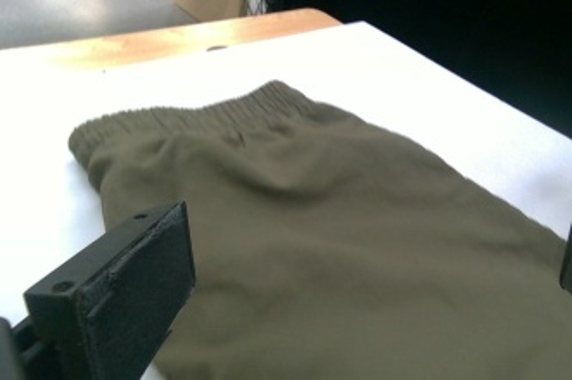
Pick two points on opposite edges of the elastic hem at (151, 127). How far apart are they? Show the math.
Physical span ≈ 17.6 cm
Opposite edges: (69, 146), (300, 93)
Span in pixels = sqrt((300 - 69)^2 + (146 - 93)^2) = 237 px
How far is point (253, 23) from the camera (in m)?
0.536
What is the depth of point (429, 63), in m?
0.535
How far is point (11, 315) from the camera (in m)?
0.184
